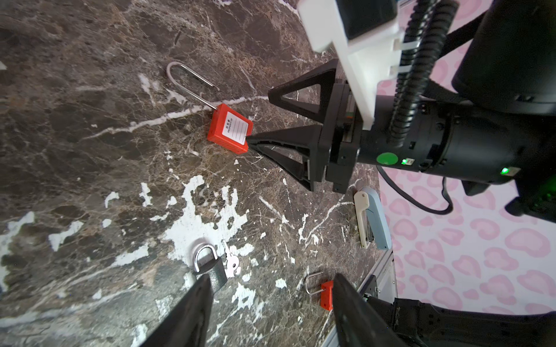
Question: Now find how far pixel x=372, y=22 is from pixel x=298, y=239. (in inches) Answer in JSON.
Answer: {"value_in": 11.5}

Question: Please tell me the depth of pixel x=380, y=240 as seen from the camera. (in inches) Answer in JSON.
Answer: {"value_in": 19.0}

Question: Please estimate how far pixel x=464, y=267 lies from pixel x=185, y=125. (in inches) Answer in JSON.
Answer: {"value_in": 33.5}

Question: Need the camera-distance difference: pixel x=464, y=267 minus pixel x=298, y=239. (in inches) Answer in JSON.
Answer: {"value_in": 10.5}

